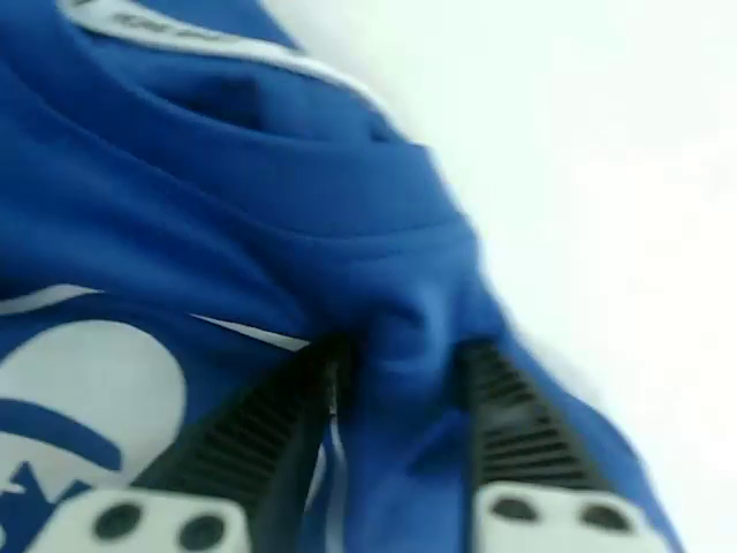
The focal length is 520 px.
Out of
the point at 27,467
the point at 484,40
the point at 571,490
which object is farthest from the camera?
the point at 27,467

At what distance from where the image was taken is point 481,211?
112 millimetres

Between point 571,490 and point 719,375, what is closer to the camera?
point 571,490

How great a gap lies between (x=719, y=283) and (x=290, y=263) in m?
0.096

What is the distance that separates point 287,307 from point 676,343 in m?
0.091

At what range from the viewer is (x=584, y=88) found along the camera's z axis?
4.17 inches

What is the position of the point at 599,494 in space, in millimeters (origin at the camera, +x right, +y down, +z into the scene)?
(33, 33, 79)

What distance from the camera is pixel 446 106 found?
0.107 metres

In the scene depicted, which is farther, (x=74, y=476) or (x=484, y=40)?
(x=74, y=476)

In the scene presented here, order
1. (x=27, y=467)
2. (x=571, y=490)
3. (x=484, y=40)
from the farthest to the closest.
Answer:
1. (x=27, y=467)
2. (x=484, y=40)
3. (x=571, y=490)

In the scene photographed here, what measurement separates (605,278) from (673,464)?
0.170 feet

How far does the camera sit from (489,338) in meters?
0.122

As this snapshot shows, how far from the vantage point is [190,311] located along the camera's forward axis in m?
0.123

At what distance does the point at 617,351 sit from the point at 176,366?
0.105m

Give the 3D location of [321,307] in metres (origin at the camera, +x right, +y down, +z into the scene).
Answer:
(-0.014, 0.007, 0.121)

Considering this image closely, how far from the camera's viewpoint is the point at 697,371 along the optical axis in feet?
0.401

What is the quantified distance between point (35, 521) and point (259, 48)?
126 millimetres

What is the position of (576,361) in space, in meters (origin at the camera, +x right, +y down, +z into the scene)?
(0.046, 0.020, 0.121)

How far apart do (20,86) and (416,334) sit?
97 mm

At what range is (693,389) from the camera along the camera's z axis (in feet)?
0.403

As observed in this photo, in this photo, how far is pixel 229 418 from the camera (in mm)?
97

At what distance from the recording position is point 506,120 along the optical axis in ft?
0.352

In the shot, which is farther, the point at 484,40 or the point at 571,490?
the point at 484,40
